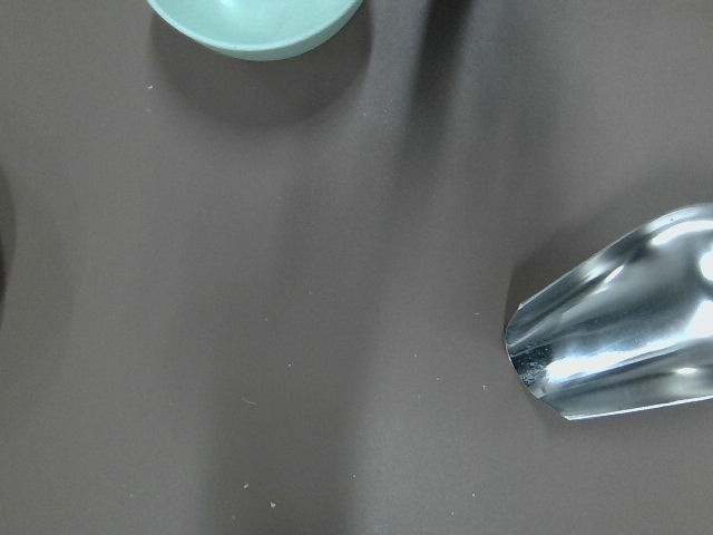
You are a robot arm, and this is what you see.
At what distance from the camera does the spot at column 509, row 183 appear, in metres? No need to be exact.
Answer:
Roughly 0.30 m.
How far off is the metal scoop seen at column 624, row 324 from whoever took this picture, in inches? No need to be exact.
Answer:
11 in, roughly.
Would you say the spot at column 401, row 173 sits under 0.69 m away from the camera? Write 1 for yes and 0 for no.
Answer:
1
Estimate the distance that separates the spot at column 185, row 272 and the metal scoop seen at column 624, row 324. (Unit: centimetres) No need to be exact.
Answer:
approx 25 cm
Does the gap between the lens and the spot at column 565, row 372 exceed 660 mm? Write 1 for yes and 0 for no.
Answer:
0
